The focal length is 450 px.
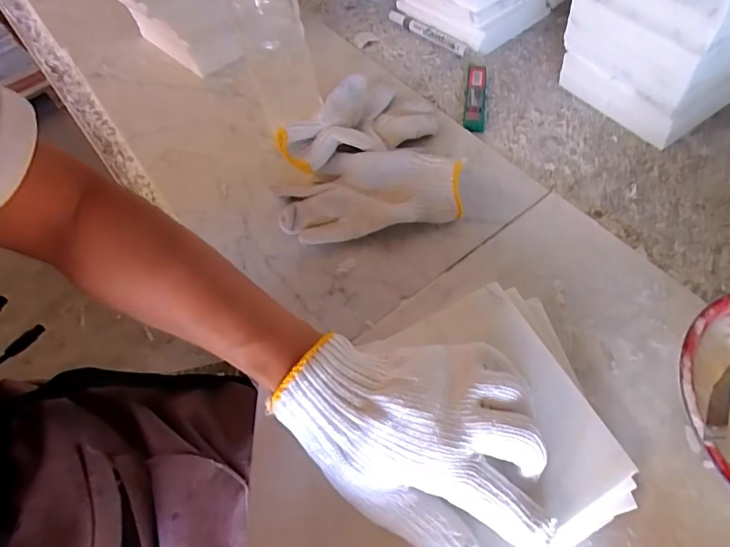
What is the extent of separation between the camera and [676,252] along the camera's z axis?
1.262 ft

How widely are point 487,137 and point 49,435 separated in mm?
463

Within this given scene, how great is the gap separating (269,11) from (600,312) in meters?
0.41

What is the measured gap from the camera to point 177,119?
567mm

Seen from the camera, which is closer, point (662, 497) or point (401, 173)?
point (662, 497)

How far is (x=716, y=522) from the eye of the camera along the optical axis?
0.904 feet

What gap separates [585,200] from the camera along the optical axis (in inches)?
16.91

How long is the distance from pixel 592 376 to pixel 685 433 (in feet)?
0.23

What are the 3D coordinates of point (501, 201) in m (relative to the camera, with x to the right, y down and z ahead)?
(0.136, -0.072, 0.430)

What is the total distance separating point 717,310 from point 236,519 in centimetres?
39.5

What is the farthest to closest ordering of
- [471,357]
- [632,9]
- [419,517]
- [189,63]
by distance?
[189,63], [632,9], [471,357], [419,517]

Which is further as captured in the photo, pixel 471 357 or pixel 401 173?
pixel 401 173

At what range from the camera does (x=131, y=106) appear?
1.926 feet

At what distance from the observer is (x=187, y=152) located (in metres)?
0.53

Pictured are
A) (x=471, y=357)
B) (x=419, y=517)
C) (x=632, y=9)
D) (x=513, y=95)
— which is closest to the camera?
(x=419, y=517)

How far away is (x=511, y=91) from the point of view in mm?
532

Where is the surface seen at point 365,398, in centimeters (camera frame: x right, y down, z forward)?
(0.2, 6.8, 25.4)

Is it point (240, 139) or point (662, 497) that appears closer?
point (662, 497)

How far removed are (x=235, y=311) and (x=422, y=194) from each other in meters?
0.21

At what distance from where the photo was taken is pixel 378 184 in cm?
43.8

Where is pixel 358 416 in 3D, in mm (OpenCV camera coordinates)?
(-2, 75, 248)

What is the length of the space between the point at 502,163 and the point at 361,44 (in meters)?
0.30

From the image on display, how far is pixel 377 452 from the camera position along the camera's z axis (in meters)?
0.24
